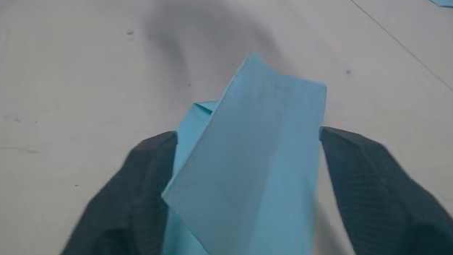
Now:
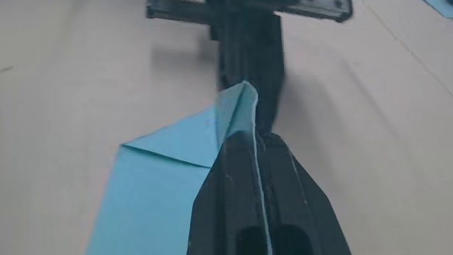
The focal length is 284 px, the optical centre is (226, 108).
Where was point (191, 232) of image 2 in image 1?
on the gripper
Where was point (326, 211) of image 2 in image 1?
on the gripper
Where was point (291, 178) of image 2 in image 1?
on the gripper
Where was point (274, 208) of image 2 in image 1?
on the gripper
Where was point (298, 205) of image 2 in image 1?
on the gripper
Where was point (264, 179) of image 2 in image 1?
on the gripper
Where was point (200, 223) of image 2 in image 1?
on the gripper
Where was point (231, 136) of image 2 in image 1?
on the gripper
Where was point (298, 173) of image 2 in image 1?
on the gripper
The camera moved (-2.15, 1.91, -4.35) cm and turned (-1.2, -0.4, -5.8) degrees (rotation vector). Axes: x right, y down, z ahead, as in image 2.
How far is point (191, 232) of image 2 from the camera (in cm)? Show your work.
Match in image 1: it moves with the camera, so can't triangulate
Depth ≈ 6.1 cm
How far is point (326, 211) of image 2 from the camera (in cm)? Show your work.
Match in image 1: it moves with the camera, so can't triangulate
Depth ≈ 6.3 cm
